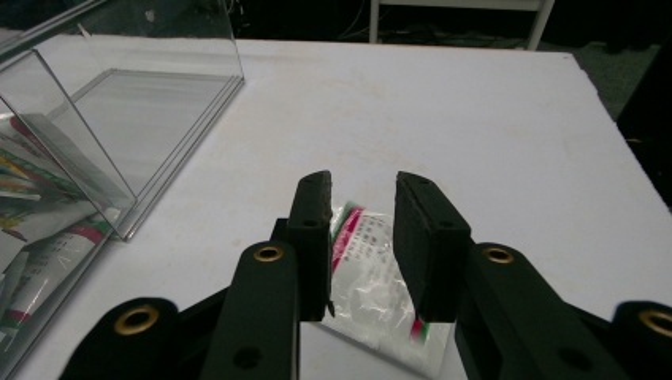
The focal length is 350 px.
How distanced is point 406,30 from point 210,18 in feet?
6.30

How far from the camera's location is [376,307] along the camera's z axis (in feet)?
0.56

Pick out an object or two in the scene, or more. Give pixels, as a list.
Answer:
- small clear packet (373, 274)

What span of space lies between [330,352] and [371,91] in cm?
22.3

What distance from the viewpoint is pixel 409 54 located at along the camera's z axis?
0.35 m

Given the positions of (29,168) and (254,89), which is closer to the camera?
(29,168)

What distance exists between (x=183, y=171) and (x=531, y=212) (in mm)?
230

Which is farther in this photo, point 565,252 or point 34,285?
point 565,252

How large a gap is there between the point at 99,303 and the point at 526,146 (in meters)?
0.29

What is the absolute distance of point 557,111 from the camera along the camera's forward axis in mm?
278

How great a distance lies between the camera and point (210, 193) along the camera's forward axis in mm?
226

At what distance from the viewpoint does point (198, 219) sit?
21.2cm

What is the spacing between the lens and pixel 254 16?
1.71 metres

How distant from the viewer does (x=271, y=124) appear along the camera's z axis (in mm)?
277

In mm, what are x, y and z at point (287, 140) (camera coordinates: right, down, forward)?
(-36, -38, 263)

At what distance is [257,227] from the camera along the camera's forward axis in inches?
8.11

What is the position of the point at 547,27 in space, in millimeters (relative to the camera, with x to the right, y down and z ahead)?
(1098, -840, 1769)
